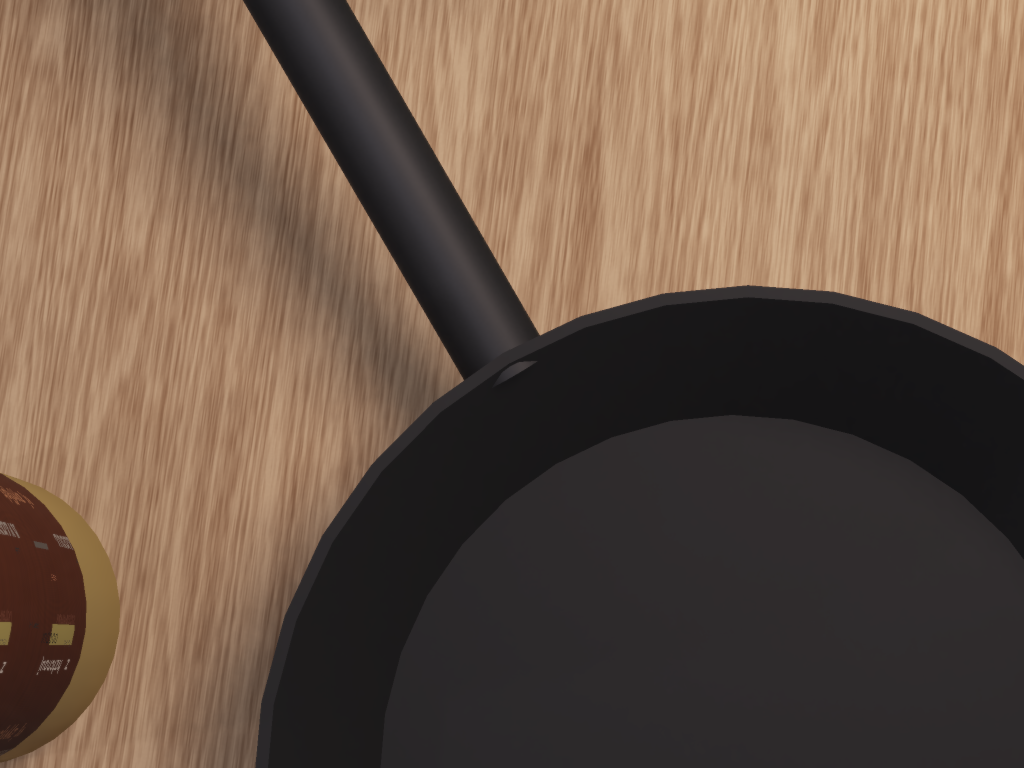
Depth reading at pixel (817,302)? Reply in plain English.
As far as I can tell, pixel (817,302) is 462 mm from the camera.
What is the distance between the camera and pixel (159,713)? Reply in plain English.
The estimated depth of pixel (159,713) from the camera is 493 mm.
How much distance separates the camera from pixel (780,714)? Reply in plain English.
Relative to the camera, pixel (780,714) sits at a depth of 489 mm.
Are the camera and pixel (652,495) less than 200 mm apart?
no
Give me the range from the camera to pixel (871,133). Reply in plain English.
From where the picture was taken, pixel (871,133) is about 514 mm away.
the depth at pixel (100,629)? Reply in plain English.
The z-distance from the camera to pixel (100,629) is 473 mm.
distance camera pixel (506,577)
Reply in plain English.
In this image, the depth of pixel (506,577) is roughly 494 mm.
Can you estimate how far pixel (871,133) is from pixel (652,495)? Reply in plain English.
In the real scene, pixel (652,495) and pixel (871,133) are separated by 116 mm, point to point.
